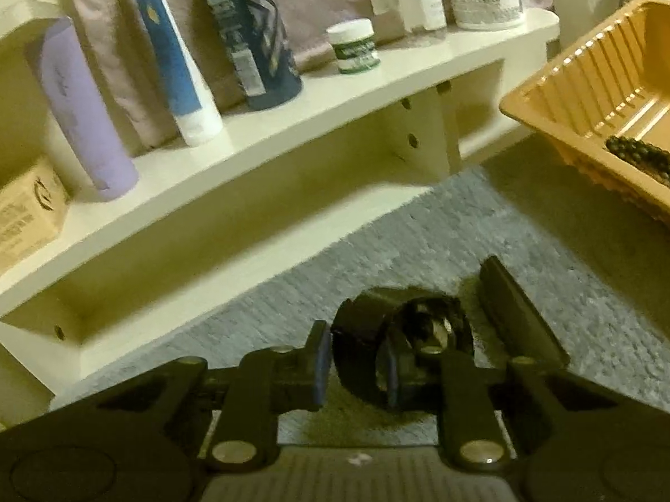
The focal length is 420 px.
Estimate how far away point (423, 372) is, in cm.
9.7
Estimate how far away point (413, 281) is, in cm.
24.6
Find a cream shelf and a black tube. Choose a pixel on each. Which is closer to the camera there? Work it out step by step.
Cream shelf: pixel (257, 142), depth ≈ 22.7 cm
Black tube: pixel (517, 317), depth ≈ 19.0 cm
Depths: 19.0 < 22.7
Closer: black tube
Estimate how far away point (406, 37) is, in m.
0.32
